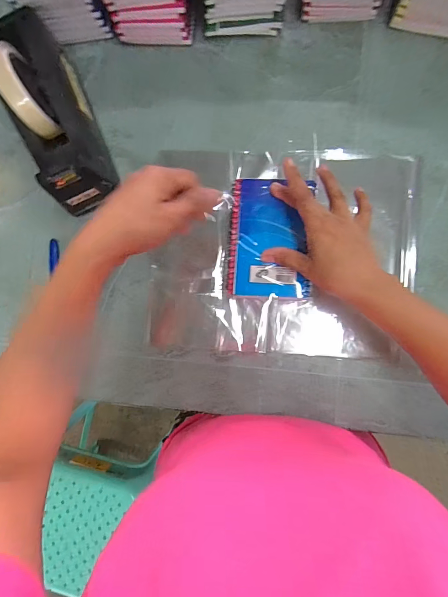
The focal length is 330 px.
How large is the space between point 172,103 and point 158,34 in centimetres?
8.5

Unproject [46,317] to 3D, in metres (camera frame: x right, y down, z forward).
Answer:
(-0.140, 0.015, 0.263)

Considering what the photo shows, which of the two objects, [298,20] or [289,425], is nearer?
[289,425]

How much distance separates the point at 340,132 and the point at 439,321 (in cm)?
27.1

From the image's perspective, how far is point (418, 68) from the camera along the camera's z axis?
1.373 feet

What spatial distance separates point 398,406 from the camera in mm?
404

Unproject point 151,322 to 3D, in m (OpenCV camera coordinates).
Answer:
(-0.095, 0.031, 0.436)

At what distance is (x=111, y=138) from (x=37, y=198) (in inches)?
5.18

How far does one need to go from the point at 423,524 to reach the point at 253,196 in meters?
0.313

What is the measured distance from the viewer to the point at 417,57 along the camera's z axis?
0.420 meters

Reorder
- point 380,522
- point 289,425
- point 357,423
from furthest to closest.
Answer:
point 357,423 > point 289,425 > point 380,522

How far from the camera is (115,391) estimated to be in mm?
426

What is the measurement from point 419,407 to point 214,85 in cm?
48.5

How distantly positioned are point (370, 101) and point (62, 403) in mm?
488

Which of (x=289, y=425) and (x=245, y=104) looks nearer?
(x=289, y=425)

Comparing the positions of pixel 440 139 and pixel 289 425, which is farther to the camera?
pixel 440 139

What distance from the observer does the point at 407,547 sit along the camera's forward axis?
18.2 cm

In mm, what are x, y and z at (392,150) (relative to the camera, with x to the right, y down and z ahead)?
(211, -186, 418)

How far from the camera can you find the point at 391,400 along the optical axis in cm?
40.6

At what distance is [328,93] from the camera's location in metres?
0.428

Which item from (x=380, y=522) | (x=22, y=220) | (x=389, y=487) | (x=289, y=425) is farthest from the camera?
(x=22, y=220)

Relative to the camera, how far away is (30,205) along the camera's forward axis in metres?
0.456

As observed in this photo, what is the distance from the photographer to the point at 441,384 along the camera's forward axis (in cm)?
30.2
